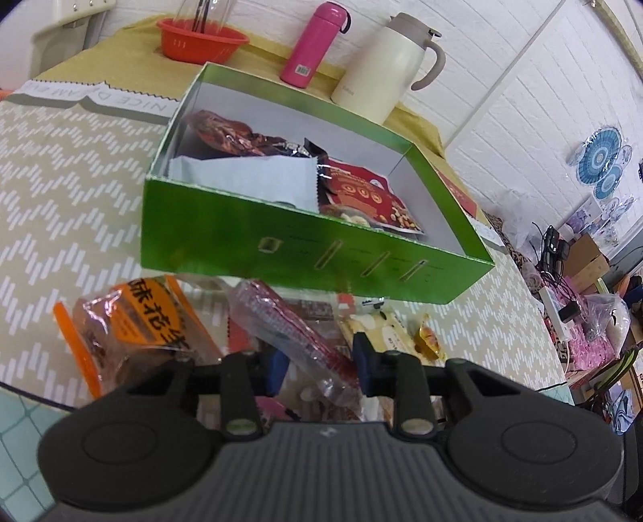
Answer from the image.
Give the pixel coordinates of a green box. Not visible? Then just say n/a.
Answer: column 305, row 245
Which is farther out, the point at column 323, row 180 or the point at column 188, row 307?
Answer: point at column 323, row 180
what's the real distance the point at column 303, row 68 to the point at column 583, row 210
Answer in cm. Roughly is fine.
Answer: 138
